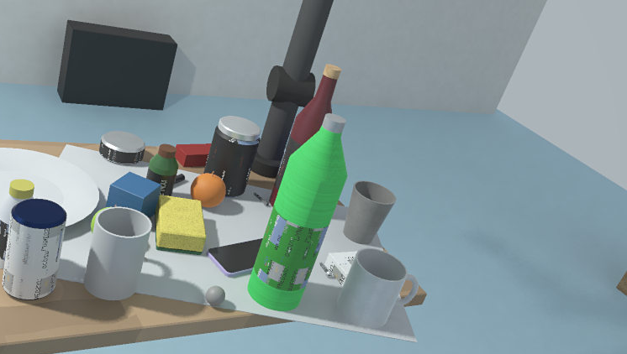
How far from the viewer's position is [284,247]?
2.979ft

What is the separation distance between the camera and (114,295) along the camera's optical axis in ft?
2.824

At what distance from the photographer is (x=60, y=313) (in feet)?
2.671

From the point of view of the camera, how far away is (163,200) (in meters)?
1.061

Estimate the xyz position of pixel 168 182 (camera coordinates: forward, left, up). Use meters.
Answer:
(1.100, 0.257, -0.010)

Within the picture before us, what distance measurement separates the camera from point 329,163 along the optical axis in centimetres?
86.1

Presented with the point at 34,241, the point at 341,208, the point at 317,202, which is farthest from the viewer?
the point at 341,208

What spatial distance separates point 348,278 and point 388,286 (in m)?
0.071

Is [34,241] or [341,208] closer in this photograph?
[34,241]

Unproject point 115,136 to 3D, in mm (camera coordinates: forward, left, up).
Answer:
(1219, 390, 80)

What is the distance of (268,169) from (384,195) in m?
0.263

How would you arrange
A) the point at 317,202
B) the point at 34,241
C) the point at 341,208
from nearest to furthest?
the point at 34,241, the point at 317,202, the point at 341,208

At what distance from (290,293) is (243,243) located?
16.7 centimetres

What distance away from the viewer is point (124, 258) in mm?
836

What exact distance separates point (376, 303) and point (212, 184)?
372 millimetres

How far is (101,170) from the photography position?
115.7 cm

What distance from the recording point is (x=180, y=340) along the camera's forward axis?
208.3 centimetres

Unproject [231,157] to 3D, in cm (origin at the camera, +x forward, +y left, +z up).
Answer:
(116.8, 15.4, 3.7)

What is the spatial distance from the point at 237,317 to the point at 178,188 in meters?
0.357

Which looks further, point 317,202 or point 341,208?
point 341,208

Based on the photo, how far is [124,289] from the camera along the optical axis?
865mm

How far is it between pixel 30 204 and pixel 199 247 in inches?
11.51
